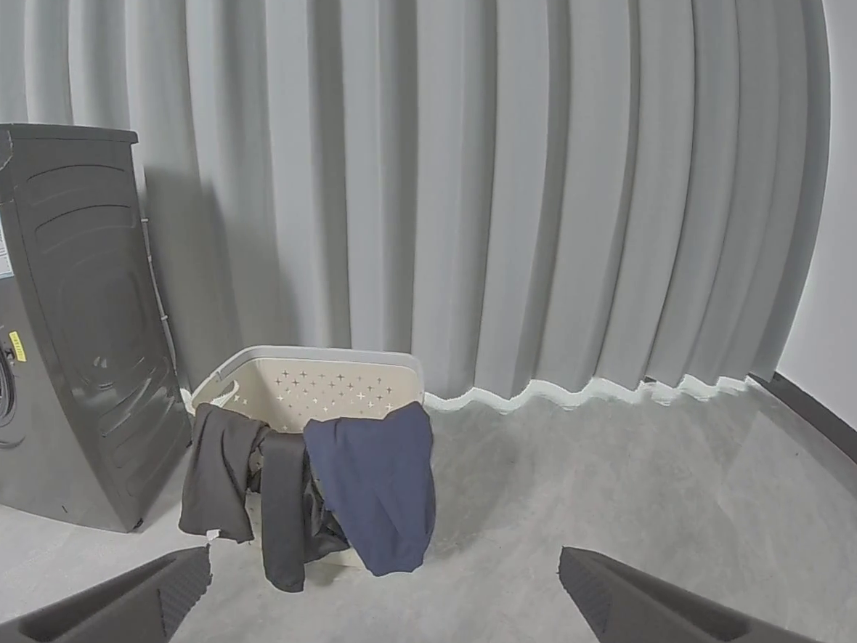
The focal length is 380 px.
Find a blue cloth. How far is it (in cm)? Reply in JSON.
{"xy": [372, 468], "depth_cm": 49.5}
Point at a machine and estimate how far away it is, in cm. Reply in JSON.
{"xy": [49, 410], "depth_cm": 55.6}
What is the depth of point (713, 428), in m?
0.99
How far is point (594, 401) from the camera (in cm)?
118.7
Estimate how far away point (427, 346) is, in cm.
115.3
